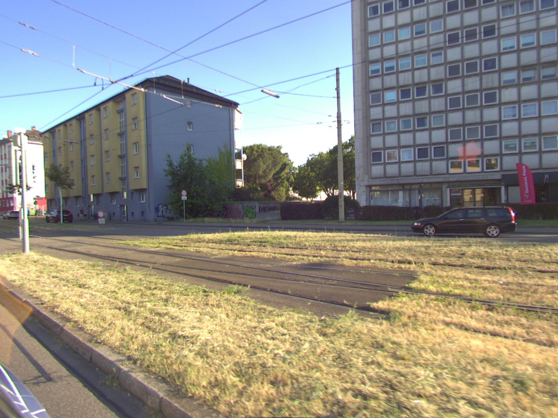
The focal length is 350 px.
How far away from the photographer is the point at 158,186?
40.0m

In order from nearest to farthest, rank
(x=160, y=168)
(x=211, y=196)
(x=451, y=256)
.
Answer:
1. (x=451, y=256)
2. (x=211, y=196)
3. (x=160, y=168)

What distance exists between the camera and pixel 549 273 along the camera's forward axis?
6745 mm

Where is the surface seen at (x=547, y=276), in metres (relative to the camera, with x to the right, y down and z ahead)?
(5.16, 1.26, 6.59)

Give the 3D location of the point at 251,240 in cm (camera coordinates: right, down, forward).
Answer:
(-112, 127, 1449)

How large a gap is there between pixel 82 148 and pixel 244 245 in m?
49.0

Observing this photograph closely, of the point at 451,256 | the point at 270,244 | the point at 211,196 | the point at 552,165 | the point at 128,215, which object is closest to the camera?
the point at 451,256

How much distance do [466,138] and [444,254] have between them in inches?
1056

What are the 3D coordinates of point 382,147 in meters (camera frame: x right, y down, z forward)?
(10.55, -6.03, 35.09)

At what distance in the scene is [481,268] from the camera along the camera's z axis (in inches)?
290

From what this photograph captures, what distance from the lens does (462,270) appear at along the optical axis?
7.23 m

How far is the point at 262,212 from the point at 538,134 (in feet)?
86.3

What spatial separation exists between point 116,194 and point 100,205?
5022 mm

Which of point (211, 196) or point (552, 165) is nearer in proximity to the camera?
point (552, 165)

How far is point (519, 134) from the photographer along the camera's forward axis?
29.9m

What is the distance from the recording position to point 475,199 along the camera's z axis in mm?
31269

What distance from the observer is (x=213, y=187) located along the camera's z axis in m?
39.1

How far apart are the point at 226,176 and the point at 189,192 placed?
1108 centimetres

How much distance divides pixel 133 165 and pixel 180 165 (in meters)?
7.70

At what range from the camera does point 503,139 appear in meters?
30.5

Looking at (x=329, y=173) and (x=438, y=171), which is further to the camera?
(x=329, y=173)

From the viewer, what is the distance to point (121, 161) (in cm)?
4523

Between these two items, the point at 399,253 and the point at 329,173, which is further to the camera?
the point at 329,173
